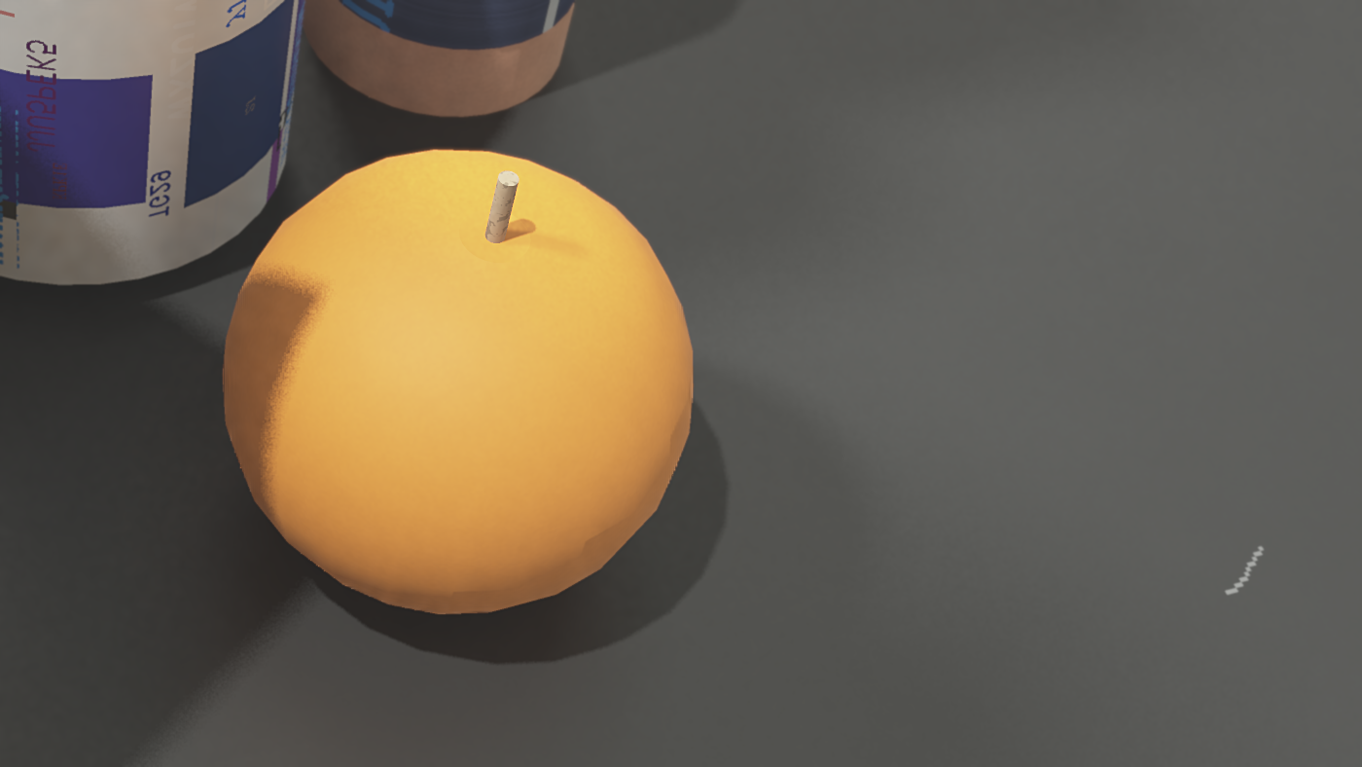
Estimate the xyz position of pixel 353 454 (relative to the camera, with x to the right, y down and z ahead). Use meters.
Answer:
(-0.039, 0.008, 0.257)

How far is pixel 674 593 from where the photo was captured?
1.004 ft

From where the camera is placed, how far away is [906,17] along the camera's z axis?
400mm

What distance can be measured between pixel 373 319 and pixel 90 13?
0.056m

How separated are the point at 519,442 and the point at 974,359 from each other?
114 millimetres

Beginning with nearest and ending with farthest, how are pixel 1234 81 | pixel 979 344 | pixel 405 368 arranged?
pixel 405 368, pixel 979 344, pixel 1234 81

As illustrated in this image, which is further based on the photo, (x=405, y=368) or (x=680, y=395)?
(x=680, y=395)

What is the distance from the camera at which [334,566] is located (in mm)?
271

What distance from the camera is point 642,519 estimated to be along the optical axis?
0.916 feet

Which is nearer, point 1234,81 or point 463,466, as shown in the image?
point 463,466

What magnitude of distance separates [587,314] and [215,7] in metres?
0.066

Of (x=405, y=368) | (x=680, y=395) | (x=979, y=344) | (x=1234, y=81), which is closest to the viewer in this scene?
(x=405, y=368)

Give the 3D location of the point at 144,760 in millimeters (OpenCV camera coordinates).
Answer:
(-68, 48, 271)

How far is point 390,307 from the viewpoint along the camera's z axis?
10.11 inches

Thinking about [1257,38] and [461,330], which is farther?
[1257,38]

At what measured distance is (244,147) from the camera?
307 mm

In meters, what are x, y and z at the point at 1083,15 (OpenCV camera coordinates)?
(0.077, -0.071, 0.413)

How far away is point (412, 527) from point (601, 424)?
0.085ft

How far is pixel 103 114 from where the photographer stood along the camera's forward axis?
0.932 ft

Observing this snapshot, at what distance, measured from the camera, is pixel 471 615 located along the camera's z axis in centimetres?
29.6

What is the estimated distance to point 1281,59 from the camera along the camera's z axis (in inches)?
16.46

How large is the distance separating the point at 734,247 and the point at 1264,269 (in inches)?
3.84

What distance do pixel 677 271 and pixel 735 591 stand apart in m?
0.061
